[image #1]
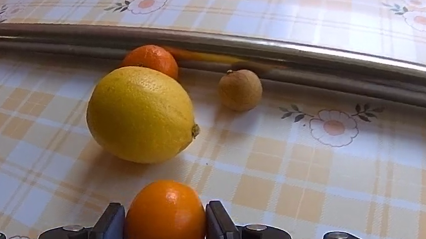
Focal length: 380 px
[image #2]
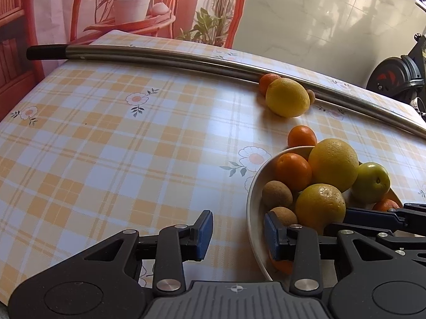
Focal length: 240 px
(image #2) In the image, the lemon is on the right.
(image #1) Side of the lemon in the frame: left.
